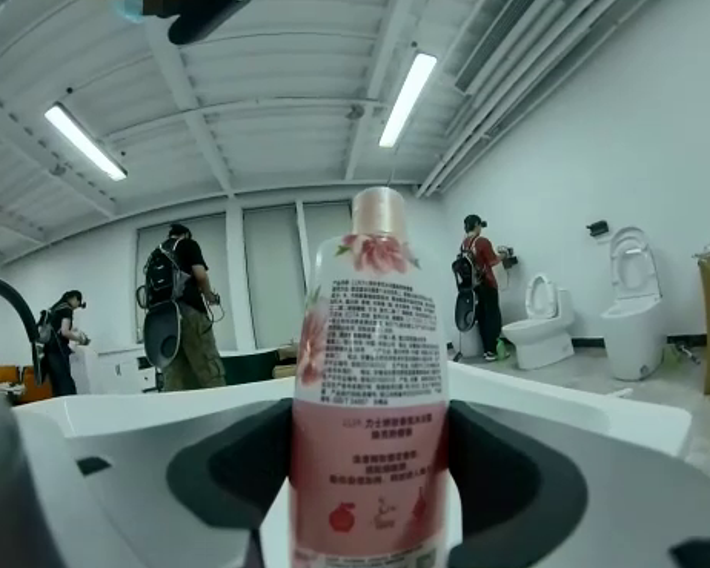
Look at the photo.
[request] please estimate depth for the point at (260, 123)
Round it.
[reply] 223 centimeters
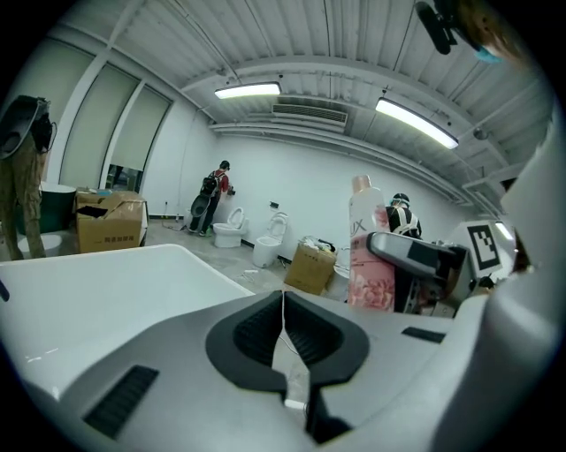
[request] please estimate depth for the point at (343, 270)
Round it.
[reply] 210 centimeters
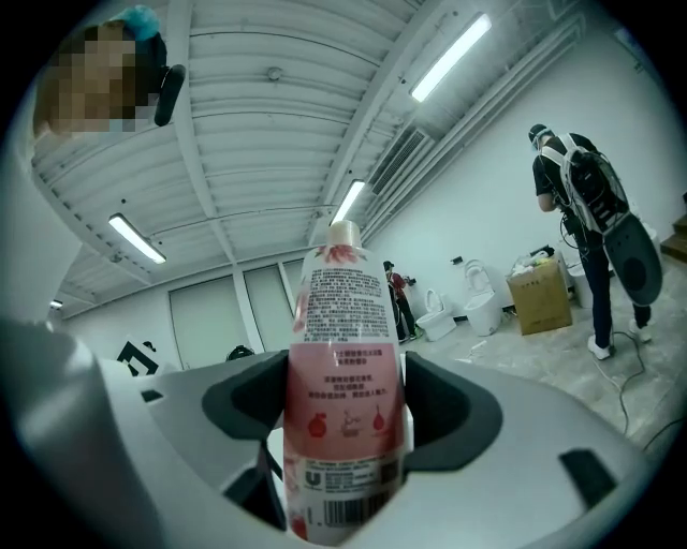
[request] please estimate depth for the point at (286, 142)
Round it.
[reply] 147 centimeters
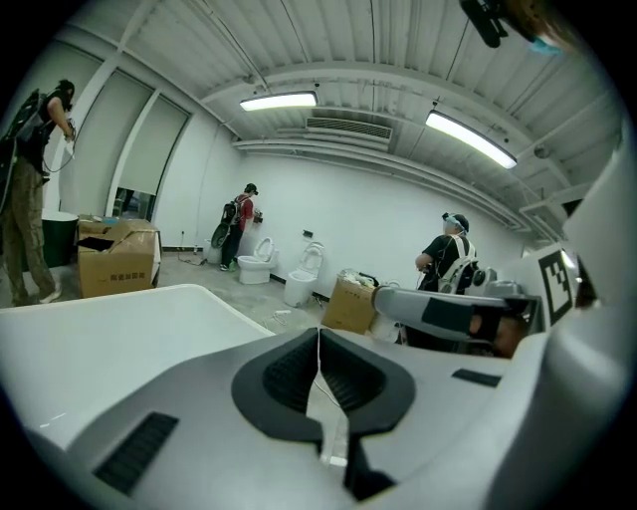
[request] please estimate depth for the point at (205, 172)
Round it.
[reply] 243 centimeters
